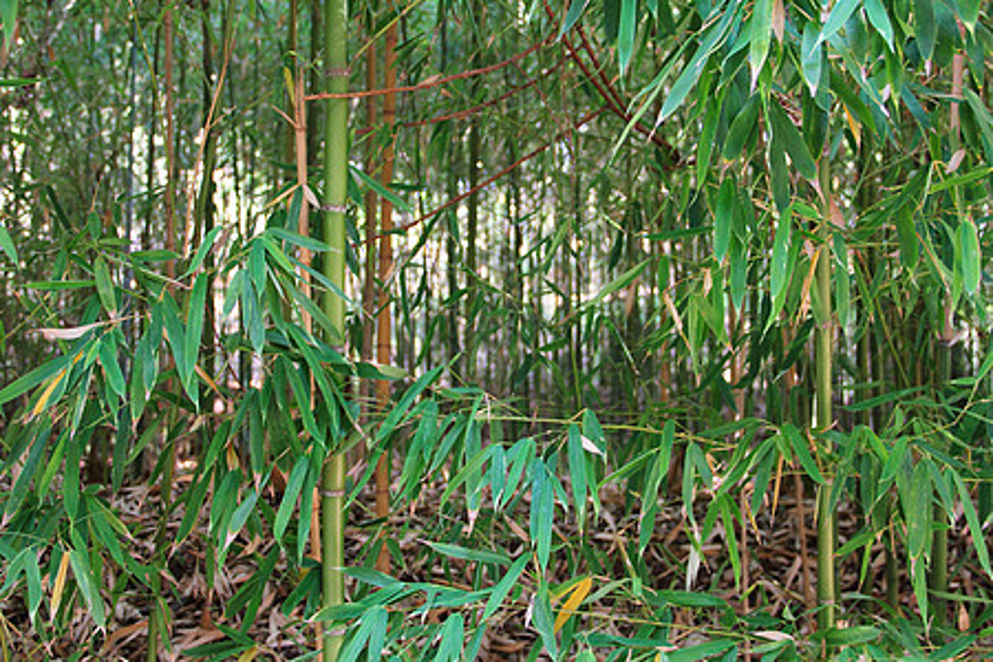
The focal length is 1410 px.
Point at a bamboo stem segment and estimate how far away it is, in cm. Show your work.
Location: (824, 402)
Edge pixels: (824, 627), (828, 142)
Apparent size = sqrt((828 - 824)^2 + (627 - 142)^2) = 485 px
Real size: about 68.1 cm
Depth = focal length * real size / apparent size = 1410 * 68.1 / 485 = 198.0 cm
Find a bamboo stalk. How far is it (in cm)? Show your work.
Location: (385, 301)
Edge pixels: (380, 570), (393, 23)
Apparent size = sqrt((393 - 380)^2 + (570 - 23)^2) = 547 px
Real size: about 93.9 cm
Depth = focal length * real size / apparent size = 1410 * 93.9 / 547 = 242.0 cm
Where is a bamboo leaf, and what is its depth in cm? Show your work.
Location: (195, 327)
Edge pixels: (190, 398), (201, 274)
Apparent size = sqrt((201 - 190)^2 + (398 - 274)^2) = 124 px
Real size: about 15.0 cm
Depth = focal length * real size / apparent size = 1410 * 15.0 / 124 = 170.6 cm
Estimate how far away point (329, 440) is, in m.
1.912
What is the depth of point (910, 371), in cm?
285.1
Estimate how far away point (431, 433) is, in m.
1.814
